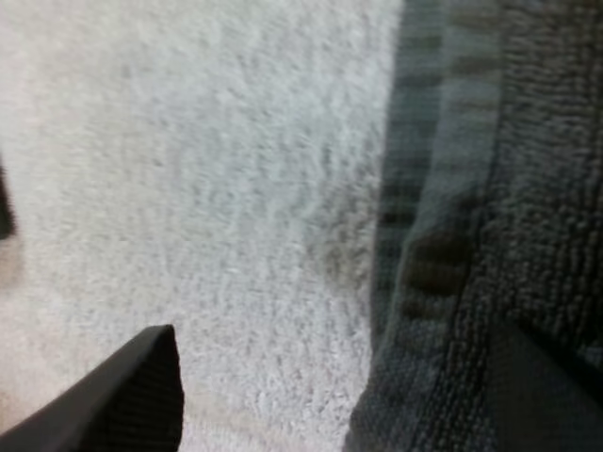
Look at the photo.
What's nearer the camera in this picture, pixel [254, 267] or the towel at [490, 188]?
towel at [490, 188]
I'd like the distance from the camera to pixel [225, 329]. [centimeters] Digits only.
18.7
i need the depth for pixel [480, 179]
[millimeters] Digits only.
113
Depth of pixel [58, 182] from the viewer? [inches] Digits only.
9.6
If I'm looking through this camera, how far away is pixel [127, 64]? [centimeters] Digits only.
20.1
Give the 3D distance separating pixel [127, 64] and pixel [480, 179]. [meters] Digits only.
0.139
